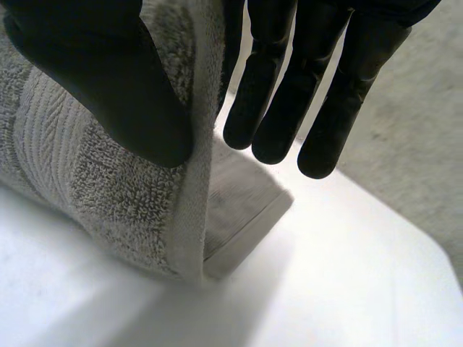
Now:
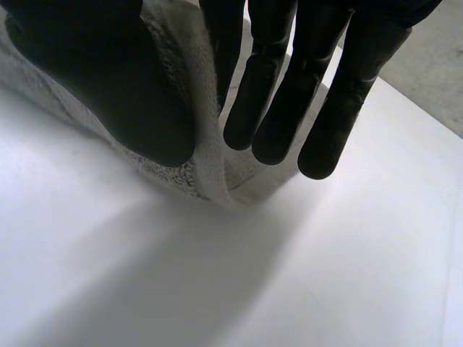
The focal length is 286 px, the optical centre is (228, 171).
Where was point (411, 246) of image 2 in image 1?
[359, 325]
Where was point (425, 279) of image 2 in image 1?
out of view
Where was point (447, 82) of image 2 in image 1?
[370, 159]
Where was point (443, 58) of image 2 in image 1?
[363, 139]
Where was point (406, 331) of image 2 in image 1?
out of view
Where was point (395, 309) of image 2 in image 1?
out of view
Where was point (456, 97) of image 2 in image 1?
[378, 172]
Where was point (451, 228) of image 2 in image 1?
[391, 300]
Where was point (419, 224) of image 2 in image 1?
[364, 300]
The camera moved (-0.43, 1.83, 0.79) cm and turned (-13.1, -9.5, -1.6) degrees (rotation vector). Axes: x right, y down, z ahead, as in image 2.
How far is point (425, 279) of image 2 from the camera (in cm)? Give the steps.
In image 1: out of view, so can't triangulate
Depth by eye ≈ 23.9 cm
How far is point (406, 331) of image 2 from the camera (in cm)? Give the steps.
In image 1: out of view, so can't triangulate
Depth by eye ≈ 20.1 cm
